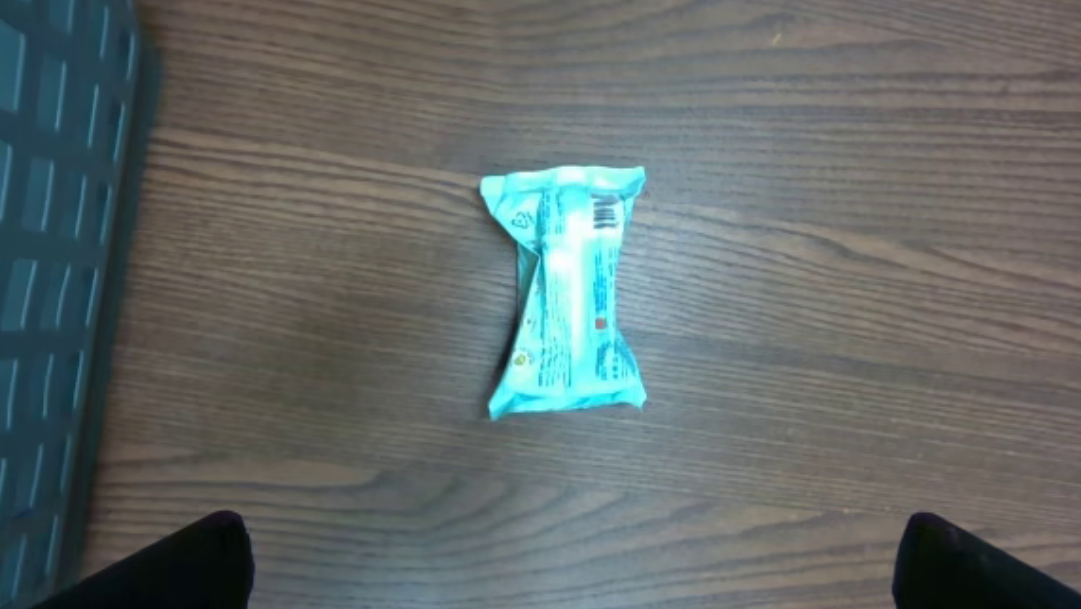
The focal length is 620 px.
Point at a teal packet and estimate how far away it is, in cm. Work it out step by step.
Pixel: (564, 207)
Endpoints: (562, 167), (572, 409)
Apparent size = sqrt((572 - 562)^2 + (409 - 167)^2) = 242 px
Real size ≈ 12.4 cm
Distance from the camera = focal length * real size / apparent size = 620 * 12.4 / 242 = 31.8 cm
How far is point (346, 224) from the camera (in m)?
0.32
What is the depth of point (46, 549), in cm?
28.1
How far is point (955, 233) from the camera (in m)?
0.36
